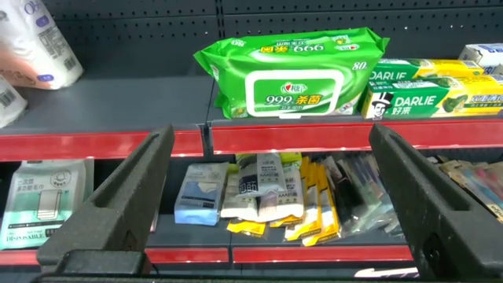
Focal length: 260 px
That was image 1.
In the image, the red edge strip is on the left.
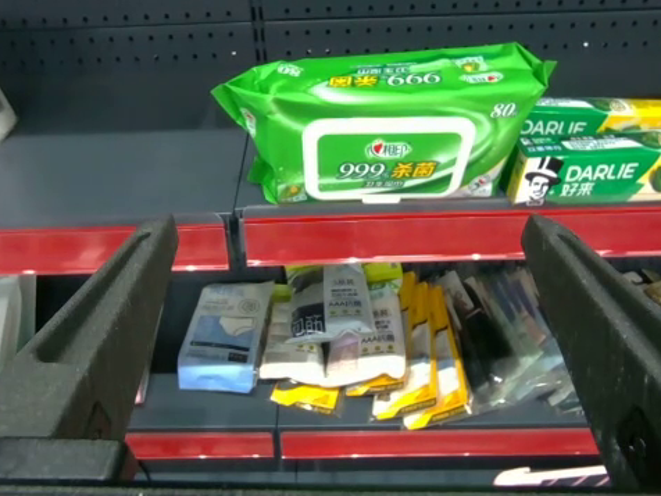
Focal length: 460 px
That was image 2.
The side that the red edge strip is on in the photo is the left.
